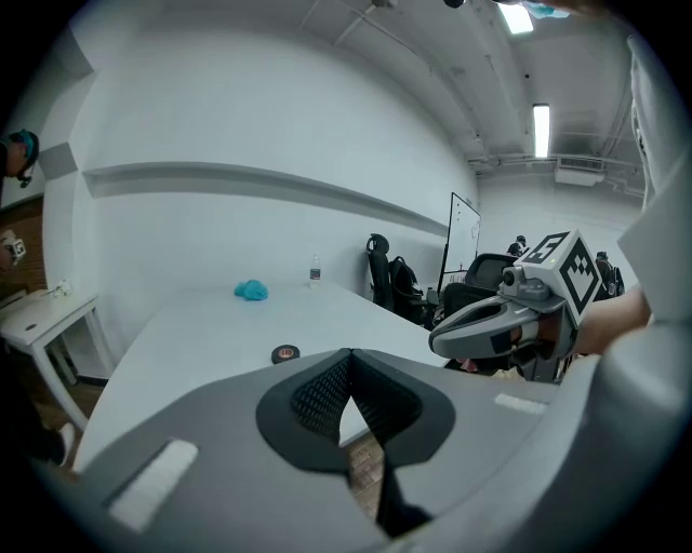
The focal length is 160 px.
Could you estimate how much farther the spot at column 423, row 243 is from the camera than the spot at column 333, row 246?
about 0.74 m
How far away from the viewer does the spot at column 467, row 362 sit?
about 0.15 m
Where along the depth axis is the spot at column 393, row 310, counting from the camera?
about 1.31 m
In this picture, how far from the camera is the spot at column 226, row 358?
about 0.34 m
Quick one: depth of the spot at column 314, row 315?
about 0.65 m
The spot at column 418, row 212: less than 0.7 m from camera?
no
